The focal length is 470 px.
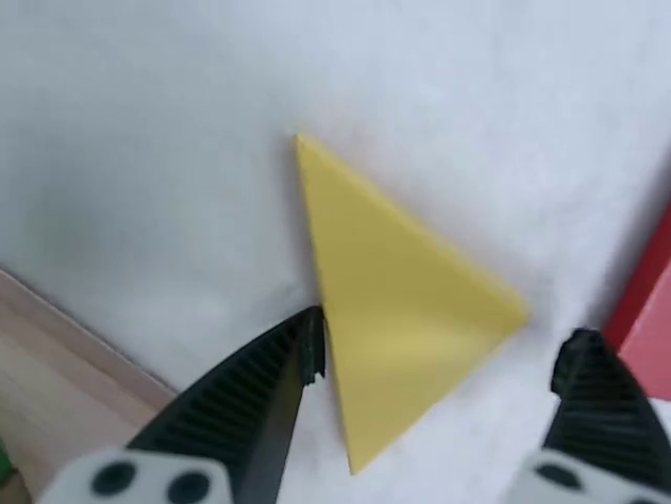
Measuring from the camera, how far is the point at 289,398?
107 millimetres

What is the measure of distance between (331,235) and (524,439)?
0.289 ft

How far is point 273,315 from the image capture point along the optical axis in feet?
0.427

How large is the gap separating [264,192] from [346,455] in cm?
8.8

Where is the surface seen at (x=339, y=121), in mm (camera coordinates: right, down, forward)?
(2, -28, 108)

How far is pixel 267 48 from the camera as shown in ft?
0.337

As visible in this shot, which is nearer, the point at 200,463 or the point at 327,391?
the point at 200,463

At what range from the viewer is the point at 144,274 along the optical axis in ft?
0.420

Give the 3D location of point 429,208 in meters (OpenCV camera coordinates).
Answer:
(0.024, -0.009, 0.114)

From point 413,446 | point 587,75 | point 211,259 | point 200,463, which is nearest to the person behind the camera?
point 200,463

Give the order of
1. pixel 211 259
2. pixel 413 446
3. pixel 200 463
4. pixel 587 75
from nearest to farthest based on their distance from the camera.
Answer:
pixel 200 463 < pixel 587 75 < pixel 211 259 < pixel 413 446

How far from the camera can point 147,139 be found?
0.113 m

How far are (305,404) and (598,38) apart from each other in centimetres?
11.8

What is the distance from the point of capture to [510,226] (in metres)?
0.115

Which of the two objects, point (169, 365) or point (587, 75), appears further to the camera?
point (169, 365)

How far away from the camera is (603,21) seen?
96 mm

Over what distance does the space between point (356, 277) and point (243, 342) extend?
0.042 m

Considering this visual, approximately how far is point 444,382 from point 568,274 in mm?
41

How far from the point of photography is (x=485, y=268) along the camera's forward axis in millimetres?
119

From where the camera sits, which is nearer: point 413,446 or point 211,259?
point 211,259

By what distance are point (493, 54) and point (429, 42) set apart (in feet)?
0.044

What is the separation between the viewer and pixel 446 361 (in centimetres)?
12.1

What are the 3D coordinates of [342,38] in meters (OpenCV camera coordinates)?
(0.003, -0.044, 0.101)
